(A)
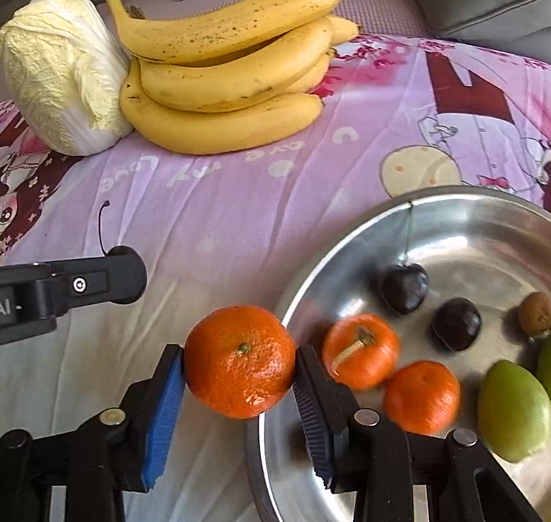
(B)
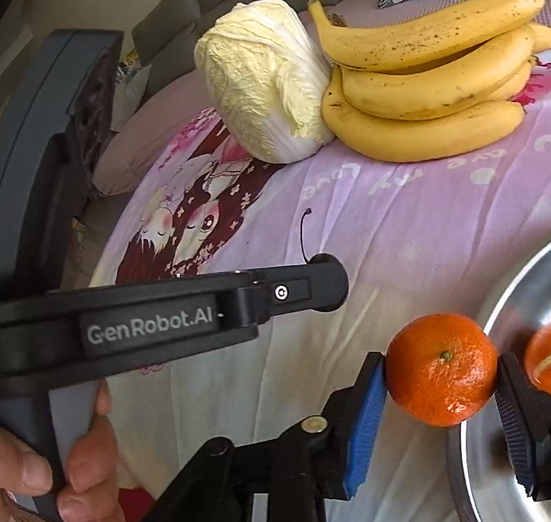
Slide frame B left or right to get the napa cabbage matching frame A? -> left
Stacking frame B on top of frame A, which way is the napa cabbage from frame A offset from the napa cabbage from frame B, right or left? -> left
